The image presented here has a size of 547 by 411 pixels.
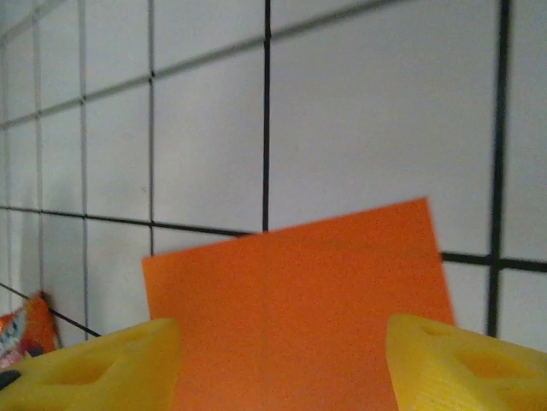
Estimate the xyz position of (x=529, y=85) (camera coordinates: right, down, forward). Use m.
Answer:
(0.083, -0.040, 0.108)

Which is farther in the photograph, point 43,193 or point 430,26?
point 43,193

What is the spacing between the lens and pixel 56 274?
0.331 metres

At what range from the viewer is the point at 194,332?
210 mm

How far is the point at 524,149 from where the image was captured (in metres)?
0.109

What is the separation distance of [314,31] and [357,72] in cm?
3.1

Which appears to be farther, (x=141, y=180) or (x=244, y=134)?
(x=141, y=180)

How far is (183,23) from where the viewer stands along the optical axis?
0.207 metres

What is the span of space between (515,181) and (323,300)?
0.291 feet

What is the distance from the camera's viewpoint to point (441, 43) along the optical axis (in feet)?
0.402

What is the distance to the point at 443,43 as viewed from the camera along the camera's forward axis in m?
0.122

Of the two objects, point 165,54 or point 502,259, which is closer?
point 502,259

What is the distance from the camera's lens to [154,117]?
0.748 feet

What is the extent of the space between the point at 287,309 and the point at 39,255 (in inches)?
12.56

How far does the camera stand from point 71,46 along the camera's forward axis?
0.297 meters

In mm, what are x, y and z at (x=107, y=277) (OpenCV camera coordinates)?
(-135, 56, 272)

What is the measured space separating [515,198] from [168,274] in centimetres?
19.3

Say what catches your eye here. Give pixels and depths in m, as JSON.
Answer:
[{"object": "paper", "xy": [299, 291], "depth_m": 0.163}]
